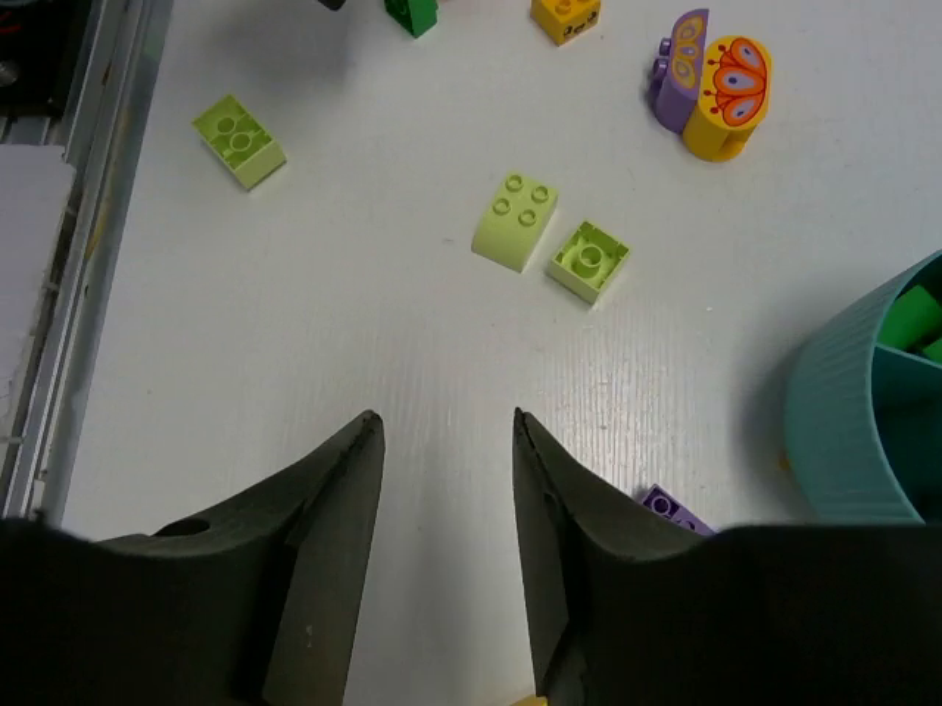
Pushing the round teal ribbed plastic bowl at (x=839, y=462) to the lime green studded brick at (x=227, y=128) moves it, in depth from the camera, farther
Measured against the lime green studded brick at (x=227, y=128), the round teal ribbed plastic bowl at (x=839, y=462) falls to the right in the image.
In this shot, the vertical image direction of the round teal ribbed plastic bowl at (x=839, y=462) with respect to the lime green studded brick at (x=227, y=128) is down.
